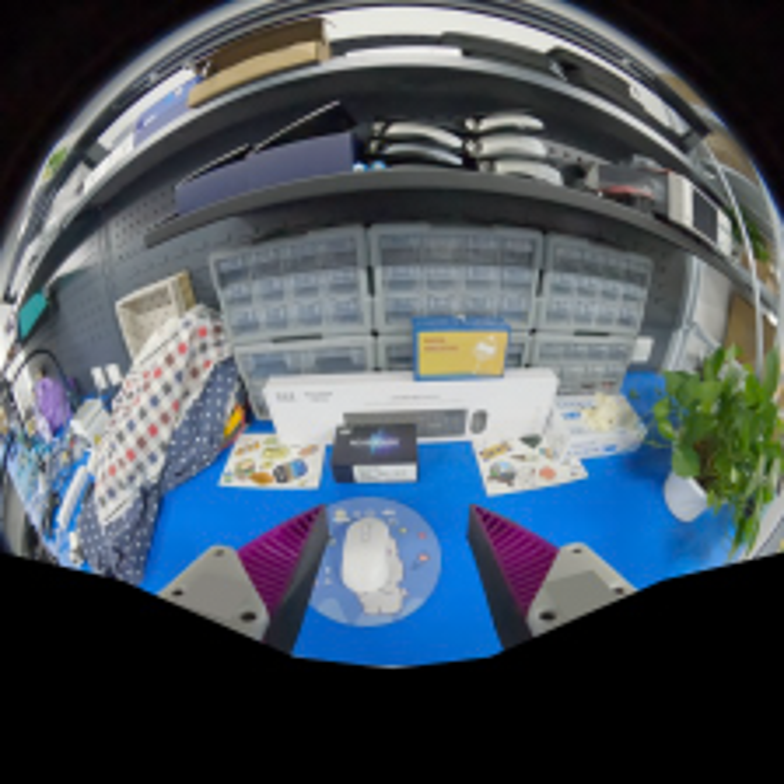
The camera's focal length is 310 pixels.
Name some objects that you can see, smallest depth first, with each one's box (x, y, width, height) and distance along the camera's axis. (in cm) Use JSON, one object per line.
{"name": "dark blue box", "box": [175, 133, 182, 81], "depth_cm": 28.1}
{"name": "white computer mouse", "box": [340, 518, 52, 74], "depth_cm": 36.9}
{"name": "round mouse pad", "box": [312, 497, 129, 129], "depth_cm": 40.0}
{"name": "clear plastic drawer cabinet", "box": [368, 224, 174, 108], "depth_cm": 45.1}
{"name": "clear plastic drawer cabinet", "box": [536, 234, 118, 98], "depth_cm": 45.1}
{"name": "yellow and blue box", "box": [413, 315, 98, 67], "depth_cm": 46.2}
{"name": "clear plastic drawer cabinet", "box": [210, 228, 161, 115], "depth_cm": 47.4}
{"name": "polka dot cloth", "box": [94, 304, 137, 221], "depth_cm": 47.7}
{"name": "black box", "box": [332, 424, 88, 59], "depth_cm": 49.3}
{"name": "sticker sheet", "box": [472, 438, 116, 59], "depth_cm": 51.5}
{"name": "white keyboard box", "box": [266, 368, 290, 76], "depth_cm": 53.5}
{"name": "clear plastic drawer cabinet", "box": [378, 332, 154, 39], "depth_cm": 53.7}
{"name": "clear plastic drawer cabinet", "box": [528, 332, 106, 64], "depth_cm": 55.2}
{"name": "sticker sheet", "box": [220, 434, 106, 56], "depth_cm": 55.3}
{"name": "clear plastic drawer cabinet", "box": [234, 336, 140, 84], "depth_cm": 55.9}

